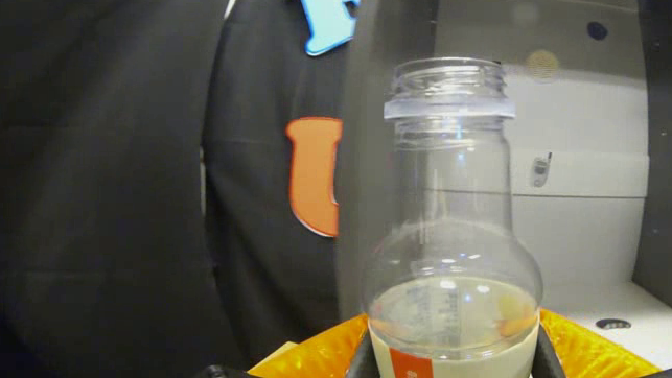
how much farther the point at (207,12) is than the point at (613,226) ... 39.0 centimeters
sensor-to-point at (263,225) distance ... 78.2 centimeters
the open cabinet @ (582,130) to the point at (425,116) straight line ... 41.5 centimeters
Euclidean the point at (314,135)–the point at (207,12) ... 50.4 centimeters
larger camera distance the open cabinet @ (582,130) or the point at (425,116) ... The open cabinet @ (582,130)
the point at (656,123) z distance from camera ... 29.0 centimeters
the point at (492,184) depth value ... 8.7 centimeters
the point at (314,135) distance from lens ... 72.3 centimeters
